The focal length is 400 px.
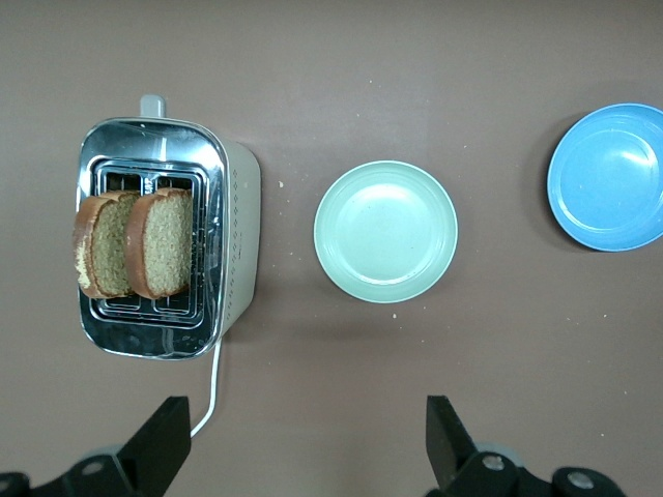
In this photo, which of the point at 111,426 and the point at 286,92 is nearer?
the point at 286,92

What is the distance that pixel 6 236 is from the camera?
59.1cm

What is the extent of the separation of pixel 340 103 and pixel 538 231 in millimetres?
336

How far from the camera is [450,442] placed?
0.117m

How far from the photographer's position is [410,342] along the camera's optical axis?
60.3 centimetres

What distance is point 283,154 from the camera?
0.567m

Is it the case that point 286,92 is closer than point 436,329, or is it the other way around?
point 286,92

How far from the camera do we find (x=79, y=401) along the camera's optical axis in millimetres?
626

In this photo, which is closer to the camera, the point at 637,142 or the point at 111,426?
the point at 637,142

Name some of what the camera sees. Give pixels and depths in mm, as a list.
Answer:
- blue plate (609, 176): 553 mm
- mint-green plate (385, 231): 574 mm
- silver toaster (237, 239): 453 mm

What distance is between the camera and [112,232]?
38.5 centimetres

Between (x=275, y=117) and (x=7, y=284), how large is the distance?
1.563 feet

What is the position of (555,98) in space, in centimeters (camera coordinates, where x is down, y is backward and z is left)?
(-21.2, -54.8, -30.4)

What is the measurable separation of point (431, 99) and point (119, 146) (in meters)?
0.395

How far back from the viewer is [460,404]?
24.23 inches

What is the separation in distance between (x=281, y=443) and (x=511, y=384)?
36.8 cm

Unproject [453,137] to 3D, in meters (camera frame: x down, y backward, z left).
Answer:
(-0.162, -0.559, -0.165)

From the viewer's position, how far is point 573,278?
1.914 feet
